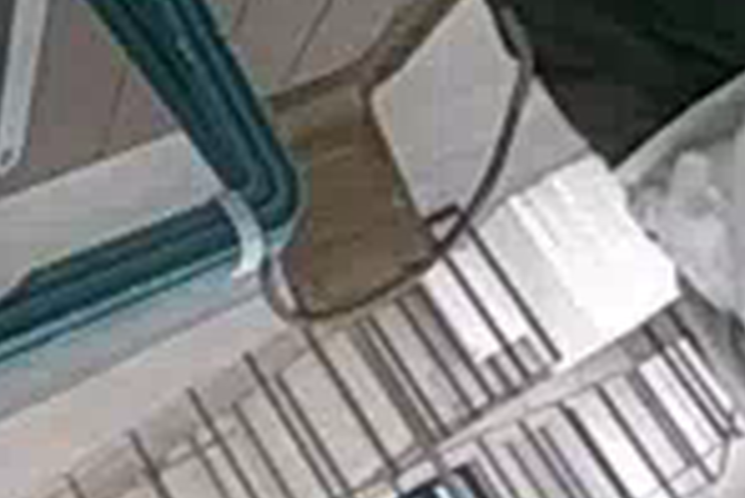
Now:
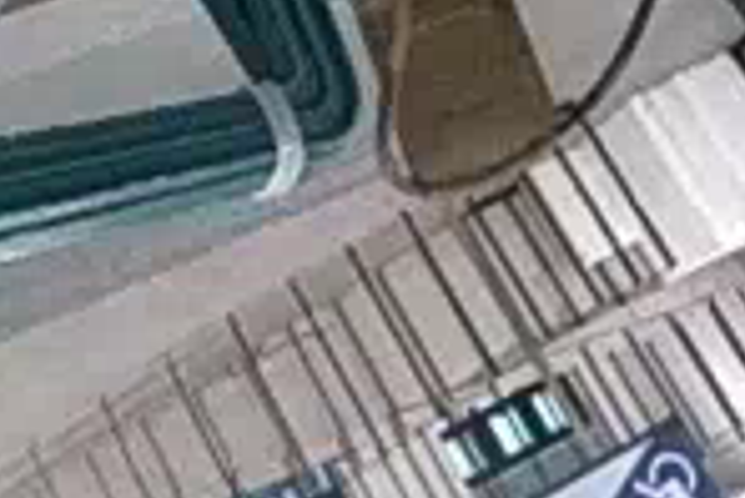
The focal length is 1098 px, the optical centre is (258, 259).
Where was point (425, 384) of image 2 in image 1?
[327, 486]
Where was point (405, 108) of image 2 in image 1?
[288, 242]
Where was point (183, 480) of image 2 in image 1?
out of view
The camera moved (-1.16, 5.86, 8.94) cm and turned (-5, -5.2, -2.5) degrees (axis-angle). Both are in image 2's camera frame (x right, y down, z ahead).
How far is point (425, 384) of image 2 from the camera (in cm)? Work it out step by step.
In image 1: (327, 486)
Lens distortion: small
With the camera's turn undone = (327, 486) rotated by (5, 5.2, 2.5) degrees = (418, 394)
Shift in y = 394 − 384 = 10 px
Pixels from centre = 394 − 259 = 135 px
Depth = (focal length × move down − pixels from centre × move ahead) / shift = (1098 × 5.86 − 135 × 8.94) / 10 = (6434.28 − 1206.9) / 10 = 5227.38 / 10 = 522.7 cm
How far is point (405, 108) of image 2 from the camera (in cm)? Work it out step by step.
In image 1: (288, 242)
Lens distortion: small
With the camera's turn undone = (288, 242) rotated by (5, 5.2, 2.5) degrees = (392, 149)
Shift in y = 149 − 108 = 41 px
Pixels from centre = 149 − 259 = -110 px
Depth = (focal length × move down − pixels from centre × move ahead) / shift = (1098 × 5.86 − (-110) × 8.94) / 41 = (6434.28 − (-983.4)) / 41 = 7417.68 / 41 = 180.9 cm
